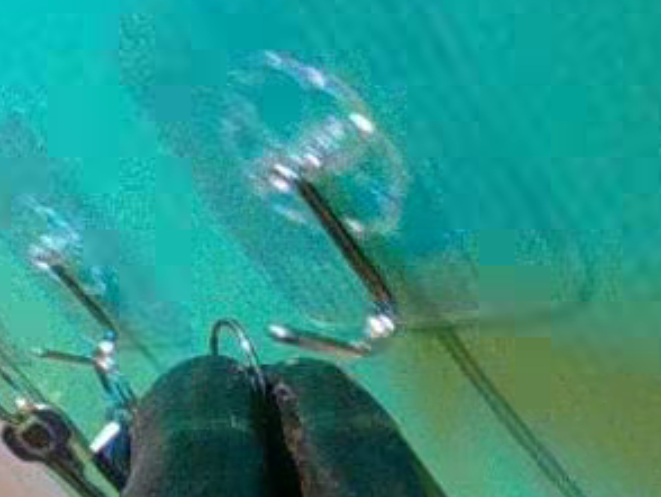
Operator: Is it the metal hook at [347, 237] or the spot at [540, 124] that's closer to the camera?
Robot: the spot at [540, 124]
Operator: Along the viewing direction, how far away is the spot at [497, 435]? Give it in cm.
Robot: 12.7cm
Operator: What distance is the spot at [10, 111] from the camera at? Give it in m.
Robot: 0.157m
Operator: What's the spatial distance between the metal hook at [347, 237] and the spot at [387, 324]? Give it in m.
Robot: 0.015m
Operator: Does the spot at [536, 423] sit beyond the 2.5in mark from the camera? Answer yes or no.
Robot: yes
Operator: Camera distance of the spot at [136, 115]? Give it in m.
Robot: 0.129m
